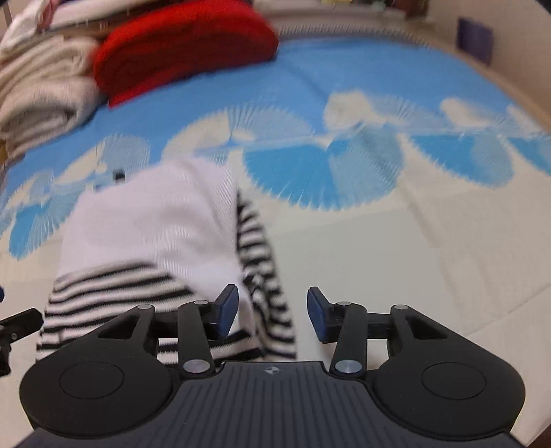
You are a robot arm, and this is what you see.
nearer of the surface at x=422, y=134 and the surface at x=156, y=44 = the surface at x=422, y=134
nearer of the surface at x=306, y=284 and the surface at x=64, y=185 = the surface at x=306, y=284
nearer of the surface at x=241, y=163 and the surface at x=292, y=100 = the surface at x=241, y=163
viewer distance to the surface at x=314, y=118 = 0.449 metres
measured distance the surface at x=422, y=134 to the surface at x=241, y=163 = 0.333 metres
